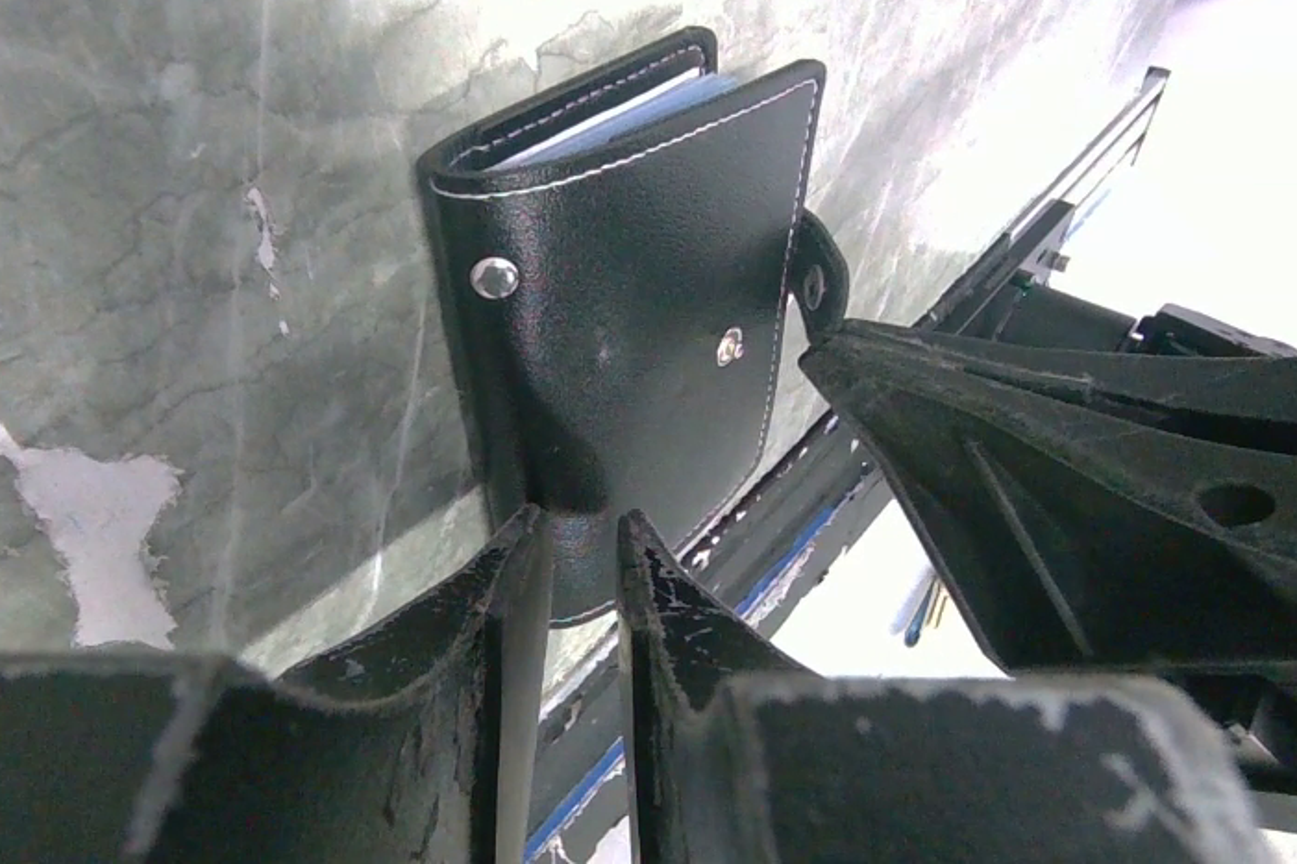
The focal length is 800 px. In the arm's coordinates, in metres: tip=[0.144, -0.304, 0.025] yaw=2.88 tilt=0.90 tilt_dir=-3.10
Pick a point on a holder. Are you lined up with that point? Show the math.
Holder: pixel (628, 309)
Going straight down, the gripper lands at: (565, 508)
Error right in the image ≈ 0.015 m
Error up in the image ≈ 0.037 m
Image right, in the arm's axes = (cos(yaw), sin(yaw)) = (cos(2.88), sin(2.88)) = (-0.966, 0.259)
Image up, in the arm's axes = (-sin(yaw), cos(yaw)) = (-0.259, -0.966)
Move = error right * image right + error up * image up = 0.015 * (-0.966, 0.259) + 0.037 * (-0.259, -0.966) = (-0.024, -0.032) m
Goal = tip + move = (0.144, -0.304) + (-0.024, -0.032) = (0.120, -0.336) m
Length of the move = sqrt((-0.024)^2 + (-0.032)^2) = 0.040 m
Lined up (within 0.02 m)? 0.040 >= 0.02, so no
